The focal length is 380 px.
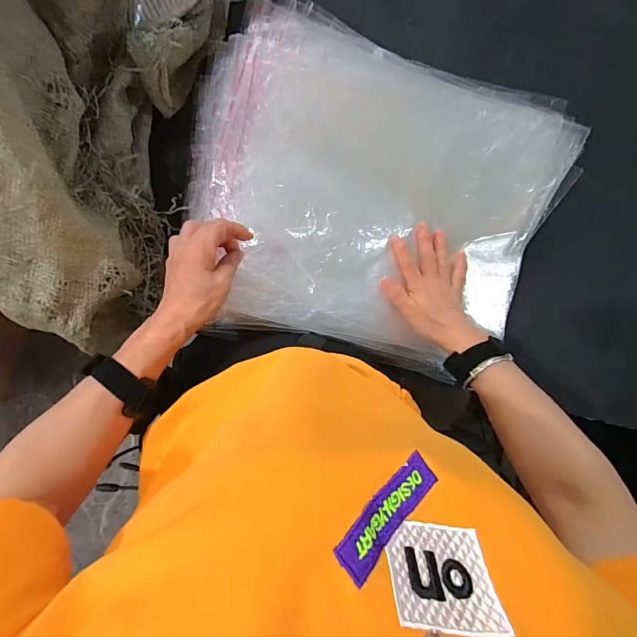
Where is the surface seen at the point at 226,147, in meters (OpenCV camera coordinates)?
(-0.105, -0.193, 0.421)

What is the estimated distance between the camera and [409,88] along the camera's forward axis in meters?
0.441

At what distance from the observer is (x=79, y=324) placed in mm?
351

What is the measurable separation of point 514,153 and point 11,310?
55.7 centimetres

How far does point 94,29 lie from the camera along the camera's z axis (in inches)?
13.82

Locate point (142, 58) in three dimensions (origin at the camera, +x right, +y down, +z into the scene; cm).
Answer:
(-17.1, -25.3, 35.7)

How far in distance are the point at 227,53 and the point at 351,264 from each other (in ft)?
0.876

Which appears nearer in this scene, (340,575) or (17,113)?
(340,575)

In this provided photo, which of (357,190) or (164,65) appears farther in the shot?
(357,190)

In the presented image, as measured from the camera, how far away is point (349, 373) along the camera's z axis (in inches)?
13.46

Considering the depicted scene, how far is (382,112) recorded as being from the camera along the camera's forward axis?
0.445 metres

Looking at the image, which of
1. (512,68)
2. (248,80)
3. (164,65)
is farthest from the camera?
(512,68)

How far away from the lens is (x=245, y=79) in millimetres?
410

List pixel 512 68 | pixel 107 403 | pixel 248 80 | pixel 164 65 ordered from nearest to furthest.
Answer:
pixel 107 403 → pixel 164 65 → pixel 248 80 → pixel 512 68

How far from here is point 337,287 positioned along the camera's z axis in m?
0.457

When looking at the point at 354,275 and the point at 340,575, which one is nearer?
the point at 340,575

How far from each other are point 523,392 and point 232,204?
0.361 meters

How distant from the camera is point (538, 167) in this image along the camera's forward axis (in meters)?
0.464

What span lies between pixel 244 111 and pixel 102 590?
1.427 ft

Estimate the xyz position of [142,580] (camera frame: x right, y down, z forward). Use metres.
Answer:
(-0.067, 0.098, 0.142)

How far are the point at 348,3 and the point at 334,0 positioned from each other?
19 mm

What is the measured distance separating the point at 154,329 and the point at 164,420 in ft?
0.266

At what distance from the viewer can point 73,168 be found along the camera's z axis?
0.363 meters
